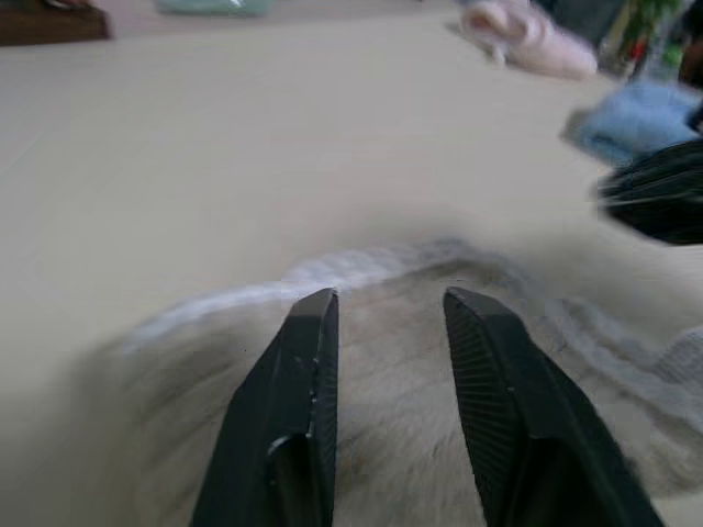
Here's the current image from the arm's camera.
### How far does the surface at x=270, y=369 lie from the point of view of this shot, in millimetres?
68 millimetres

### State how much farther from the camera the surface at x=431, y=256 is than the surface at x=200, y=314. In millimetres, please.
61 millimetres

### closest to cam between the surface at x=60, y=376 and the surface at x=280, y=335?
the surface at x=280, y=335

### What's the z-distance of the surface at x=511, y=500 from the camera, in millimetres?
63 millimetres

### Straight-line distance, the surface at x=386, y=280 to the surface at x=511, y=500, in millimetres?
146 millimetres

